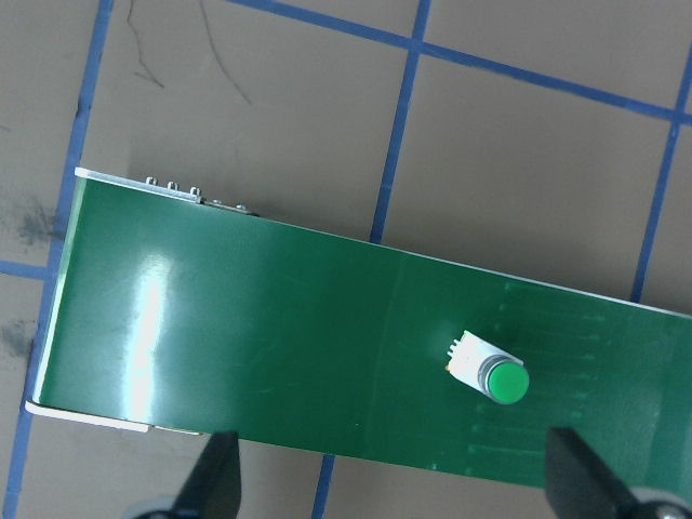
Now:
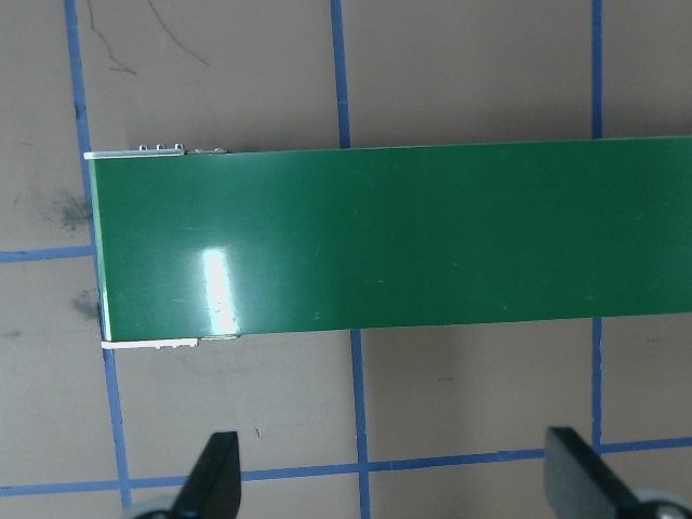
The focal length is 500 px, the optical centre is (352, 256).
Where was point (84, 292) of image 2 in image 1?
[20, 322]
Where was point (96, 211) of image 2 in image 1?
[70, 238]
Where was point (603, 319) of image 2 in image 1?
hidden
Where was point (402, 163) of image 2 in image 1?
[446, 280]
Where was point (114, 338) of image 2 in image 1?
[43, 401]
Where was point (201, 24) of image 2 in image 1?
[255, 56]
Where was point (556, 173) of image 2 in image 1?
[604, 334]
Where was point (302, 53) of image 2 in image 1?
[357, 121]
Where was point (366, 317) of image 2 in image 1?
[359, 445]
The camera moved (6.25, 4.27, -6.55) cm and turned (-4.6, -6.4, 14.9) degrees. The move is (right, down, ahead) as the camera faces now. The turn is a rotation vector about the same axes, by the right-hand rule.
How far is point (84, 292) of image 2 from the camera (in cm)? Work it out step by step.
Same point in image 1: (20, 322)
Lens distortion: small
Without the rotation = (20, 322) rotated by (4.6, 6.4, -14.9) degrees = (119, 349)
Disparity in y = 349 − 292 = 57 px
Pixels from centre = 349 − 256 = 93 px
Depth = (focal length × move down − pixels from centre × move ahead) / disparity = (500 × 4.27 − 93 × (-6.55)) / 57 = (2135 − (-609.15)) / 57 = 2744.15 / 57 = 48.1 cm
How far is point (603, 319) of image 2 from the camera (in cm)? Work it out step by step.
Same point in image 1: hidden, so can't triangulate
Depth ≈ 49.8 cm
